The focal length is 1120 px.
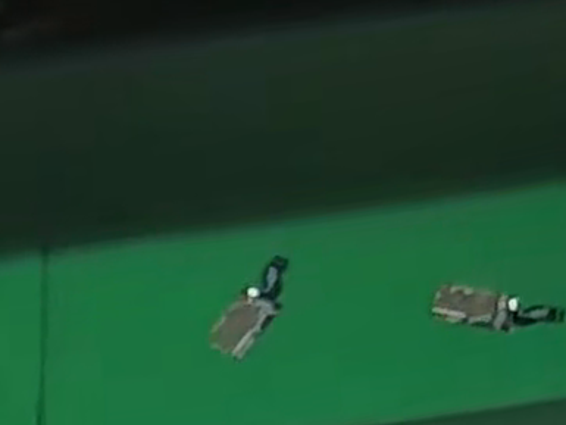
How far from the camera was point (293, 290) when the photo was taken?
542 millimetres

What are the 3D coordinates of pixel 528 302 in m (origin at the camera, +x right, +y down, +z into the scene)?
(0.116, 0.042, 0.524)

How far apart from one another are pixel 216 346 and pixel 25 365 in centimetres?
8.8

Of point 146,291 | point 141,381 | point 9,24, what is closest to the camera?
point 141,381

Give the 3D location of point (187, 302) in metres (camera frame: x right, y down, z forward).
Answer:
(-0.046, 0.043, 0.545)

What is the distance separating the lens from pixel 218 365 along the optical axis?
510mm

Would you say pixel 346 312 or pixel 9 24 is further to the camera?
pixel 9 24

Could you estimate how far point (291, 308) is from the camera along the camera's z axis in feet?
1.746

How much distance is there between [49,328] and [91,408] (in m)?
0.059

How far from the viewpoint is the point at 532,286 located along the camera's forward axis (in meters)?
0.538

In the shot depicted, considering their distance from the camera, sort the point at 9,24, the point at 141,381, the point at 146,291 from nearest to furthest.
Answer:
the point at 141,381 < the point at 146,291 < the point at 9,24

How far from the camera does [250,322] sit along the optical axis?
52.7 cm

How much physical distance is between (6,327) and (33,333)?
0.051 feet

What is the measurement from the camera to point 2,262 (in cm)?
59.5

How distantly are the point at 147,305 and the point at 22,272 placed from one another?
80 mm

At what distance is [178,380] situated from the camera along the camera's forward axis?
50.4 centimetres

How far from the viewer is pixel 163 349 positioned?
521 millimetres

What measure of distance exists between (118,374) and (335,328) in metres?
0.101

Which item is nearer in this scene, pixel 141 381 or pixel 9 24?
pixel 141 381

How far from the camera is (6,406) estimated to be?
50.1 cm

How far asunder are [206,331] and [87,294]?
71 mm

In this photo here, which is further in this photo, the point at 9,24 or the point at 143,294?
the point at 9,24

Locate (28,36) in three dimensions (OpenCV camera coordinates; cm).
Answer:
(-15.3, -10.6, 68.3)
